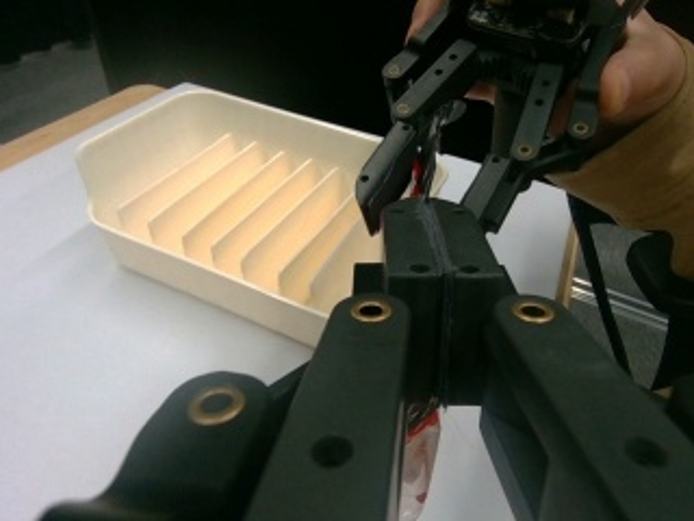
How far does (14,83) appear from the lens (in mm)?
2128

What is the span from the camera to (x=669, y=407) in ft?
0.188

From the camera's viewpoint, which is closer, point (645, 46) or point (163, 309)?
point (645, 46)

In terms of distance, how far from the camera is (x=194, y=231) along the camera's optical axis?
0.326 meters

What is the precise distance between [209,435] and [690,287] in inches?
13.98

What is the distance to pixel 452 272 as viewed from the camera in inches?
3.35

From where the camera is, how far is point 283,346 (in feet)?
1.082

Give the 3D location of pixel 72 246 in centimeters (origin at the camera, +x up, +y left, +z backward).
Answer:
(1.1, 21.9, -39.9)

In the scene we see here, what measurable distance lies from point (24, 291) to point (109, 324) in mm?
75

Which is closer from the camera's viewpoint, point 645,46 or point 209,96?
point 645,46

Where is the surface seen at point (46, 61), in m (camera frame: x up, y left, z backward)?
(0.922, 1.384, -2.315)

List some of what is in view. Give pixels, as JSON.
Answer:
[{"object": "packet", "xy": [426, 450]}]

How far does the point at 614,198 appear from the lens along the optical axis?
256 millimetres

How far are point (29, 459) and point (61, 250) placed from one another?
178mm

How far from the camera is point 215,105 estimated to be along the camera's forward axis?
40.4 cm

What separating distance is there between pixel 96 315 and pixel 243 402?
1.079 ft

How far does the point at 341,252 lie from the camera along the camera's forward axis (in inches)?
12.76

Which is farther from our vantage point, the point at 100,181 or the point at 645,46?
the point at 100,181
